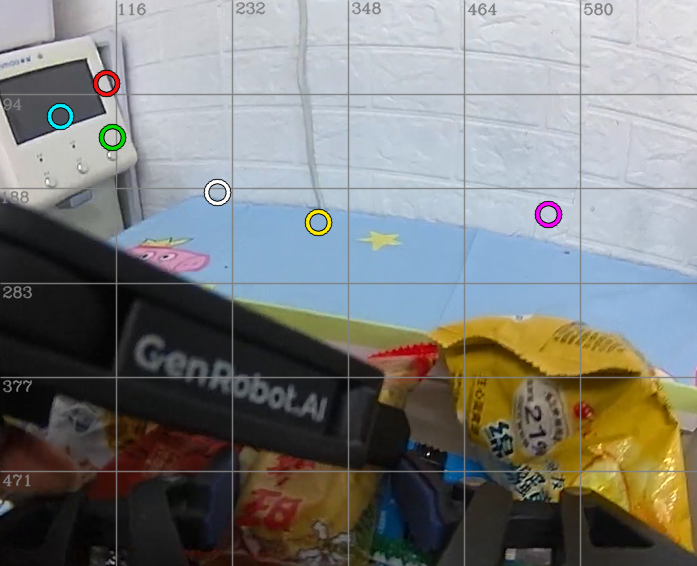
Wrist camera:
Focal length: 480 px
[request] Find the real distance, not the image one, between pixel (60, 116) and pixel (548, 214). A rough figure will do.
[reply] 24 inches.
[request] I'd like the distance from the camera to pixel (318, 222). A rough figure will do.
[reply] 21 inches.
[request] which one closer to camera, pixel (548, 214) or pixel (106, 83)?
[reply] Pixel (548, 214).
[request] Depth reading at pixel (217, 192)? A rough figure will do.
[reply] 24 inches.
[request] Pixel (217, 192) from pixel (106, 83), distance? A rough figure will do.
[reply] 10 inches.
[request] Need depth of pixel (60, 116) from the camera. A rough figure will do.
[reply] 22 inches.
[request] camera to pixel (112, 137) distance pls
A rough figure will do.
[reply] 25 inches.
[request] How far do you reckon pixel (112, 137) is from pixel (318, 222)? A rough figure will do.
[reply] 14 inches.
